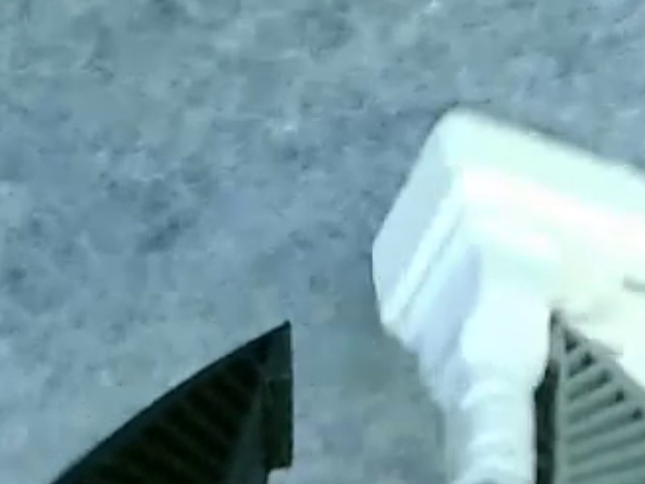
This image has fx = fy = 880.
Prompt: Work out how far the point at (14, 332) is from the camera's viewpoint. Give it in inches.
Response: Roughly 5.4 inches.

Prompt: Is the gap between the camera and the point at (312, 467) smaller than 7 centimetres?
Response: Nope.

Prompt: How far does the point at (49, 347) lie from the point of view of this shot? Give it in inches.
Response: Roughly 5.4 inches.

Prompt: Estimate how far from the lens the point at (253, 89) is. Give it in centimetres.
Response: Roughly 11.2 centimetres.

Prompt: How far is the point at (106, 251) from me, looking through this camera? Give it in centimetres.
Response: Roughly 12.7 centimetres.

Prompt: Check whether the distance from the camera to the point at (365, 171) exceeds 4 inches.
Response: Yep.

